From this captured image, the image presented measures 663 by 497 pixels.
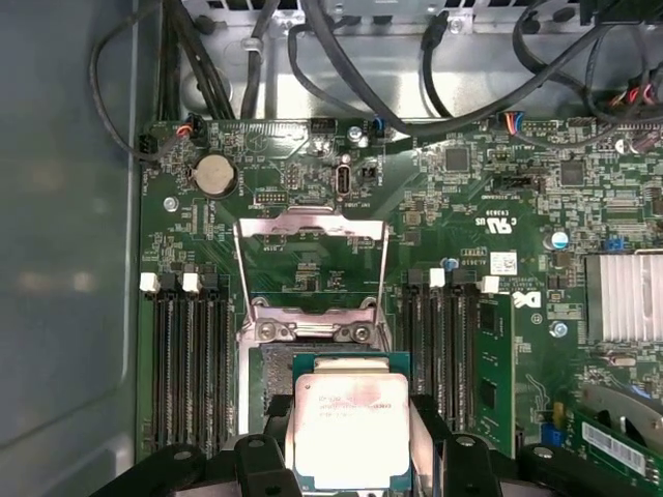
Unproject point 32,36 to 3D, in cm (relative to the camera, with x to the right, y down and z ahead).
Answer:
(-10.1, -7.4, 13.9)

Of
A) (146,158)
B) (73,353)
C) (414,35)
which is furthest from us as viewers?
(414,35)

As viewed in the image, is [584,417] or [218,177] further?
[218,177]

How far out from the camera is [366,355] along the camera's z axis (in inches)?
6.34

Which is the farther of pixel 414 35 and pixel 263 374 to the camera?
pixel 414 35

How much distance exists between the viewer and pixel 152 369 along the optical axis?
204mm

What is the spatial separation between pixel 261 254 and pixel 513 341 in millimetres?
122

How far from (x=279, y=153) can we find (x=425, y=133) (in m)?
0.073

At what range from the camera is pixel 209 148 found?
0.696 feet

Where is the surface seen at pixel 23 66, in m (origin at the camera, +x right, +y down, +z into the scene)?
(-0.101, -0.061, 0.134)

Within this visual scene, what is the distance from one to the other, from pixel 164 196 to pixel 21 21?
9.2 cm

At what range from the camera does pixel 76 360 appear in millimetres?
164

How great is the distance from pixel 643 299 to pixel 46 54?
27.0 cm

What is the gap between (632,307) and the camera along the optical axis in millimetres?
191

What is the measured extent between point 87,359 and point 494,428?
177 mm

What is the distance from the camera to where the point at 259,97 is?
9.00 inches

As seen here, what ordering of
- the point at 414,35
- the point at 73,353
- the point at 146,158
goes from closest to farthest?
the point at 73,353 → the point at 146,158 → the point at 414,35

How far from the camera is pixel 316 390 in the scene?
15.3cm

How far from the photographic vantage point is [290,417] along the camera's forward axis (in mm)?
139

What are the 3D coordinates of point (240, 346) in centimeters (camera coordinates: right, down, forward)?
(-4.4, 4.6, 20.4)

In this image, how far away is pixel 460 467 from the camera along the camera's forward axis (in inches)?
3.82

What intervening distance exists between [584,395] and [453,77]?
171mm
